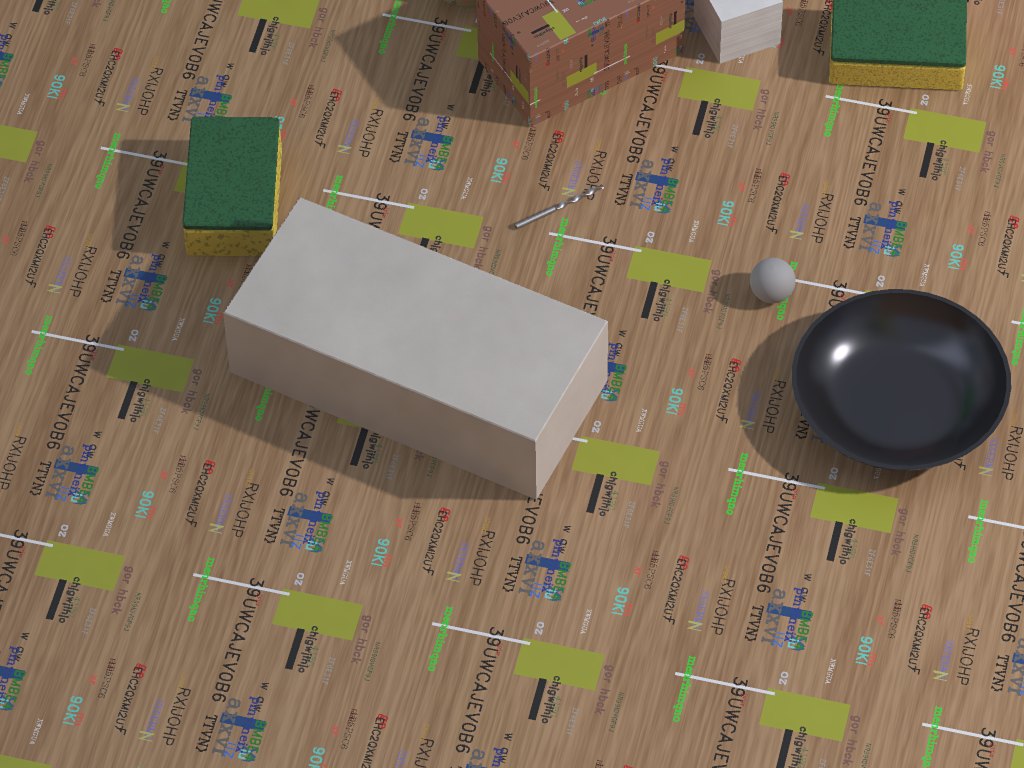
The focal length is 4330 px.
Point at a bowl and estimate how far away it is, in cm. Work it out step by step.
Pixel: (901, 379)
Opposite edges: (792, 380), (1010, 380)
Size in pixels = 1010 - 792 = 218 px
Real size: about 13.9 cm
Depth = focal length * real size / size in pixels = 4330 * 13.9 / 218 = 276.1 cm
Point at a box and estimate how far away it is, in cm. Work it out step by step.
Pixel: (417, 347)
Opposite edges: (248, 275), (585, 416)
Size in pixels = sqrt((585 - 248)^2 + (416 - 275)^2) = 365 px
Real size: about 23.4 cm
Depth = focal length * real size / size in pixels = 4330 * 23.4 / 365 = 277.6 cm
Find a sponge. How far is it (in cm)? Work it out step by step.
Pixel: (899, 43)
Opposite edges: (831, 40), (965, 45)
Size in pixels = sqrt((965 - 831)^2 + (45 - 40)^2) = 134 px
Real size: about 9.0 cm
Depth = focal length * real size / size in pixels = 4330 * 9.0 / 134 = 290.8 cm
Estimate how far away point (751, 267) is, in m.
2.855
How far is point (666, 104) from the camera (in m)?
2.933
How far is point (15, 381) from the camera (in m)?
2.811
